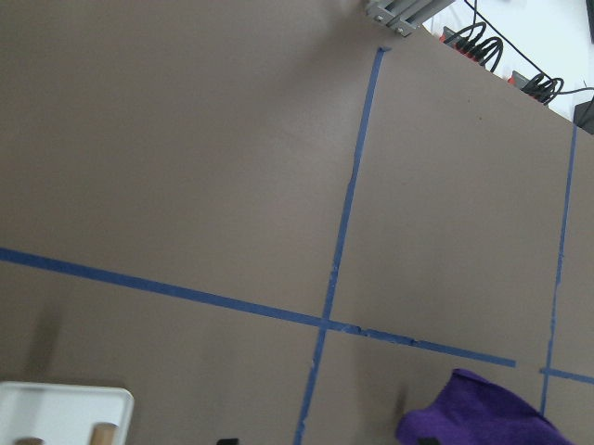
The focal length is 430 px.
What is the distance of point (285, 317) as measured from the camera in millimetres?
452

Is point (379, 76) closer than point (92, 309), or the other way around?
point (92, 309)

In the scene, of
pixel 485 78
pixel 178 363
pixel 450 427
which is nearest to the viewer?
pixel 178 363

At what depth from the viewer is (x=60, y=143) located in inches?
14.53

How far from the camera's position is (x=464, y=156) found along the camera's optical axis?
592 millimetres

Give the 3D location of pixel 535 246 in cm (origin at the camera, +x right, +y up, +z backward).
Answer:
(35.8, -3.2, -64.7)

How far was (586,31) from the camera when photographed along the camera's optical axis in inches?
39.67

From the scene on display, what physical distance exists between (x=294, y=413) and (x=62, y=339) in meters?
0.23

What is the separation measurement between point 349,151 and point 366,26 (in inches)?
6.40

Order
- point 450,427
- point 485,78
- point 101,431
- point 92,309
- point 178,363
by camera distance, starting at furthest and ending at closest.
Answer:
1. point 485,78
2. point 450,427
3. point 178,363
4. point 92,309
5. point 101,431

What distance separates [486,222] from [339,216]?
0.795 ft

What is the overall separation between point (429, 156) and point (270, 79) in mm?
233

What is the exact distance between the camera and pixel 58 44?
0.37 m

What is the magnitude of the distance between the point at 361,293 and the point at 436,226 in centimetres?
14.4

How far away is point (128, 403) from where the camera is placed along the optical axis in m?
0.38

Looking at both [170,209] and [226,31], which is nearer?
[170,209]

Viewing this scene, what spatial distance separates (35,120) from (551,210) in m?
0.69

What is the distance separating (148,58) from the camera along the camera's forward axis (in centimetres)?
40.8

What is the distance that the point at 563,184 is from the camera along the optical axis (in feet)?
2.27

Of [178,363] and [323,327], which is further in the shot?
[323,327]

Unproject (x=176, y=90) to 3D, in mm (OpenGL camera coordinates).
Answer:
(-117, 131, -418)

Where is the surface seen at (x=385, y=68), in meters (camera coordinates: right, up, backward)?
(0.110, 0.197, -0.540)

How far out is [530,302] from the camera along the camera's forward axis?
2.073 feet
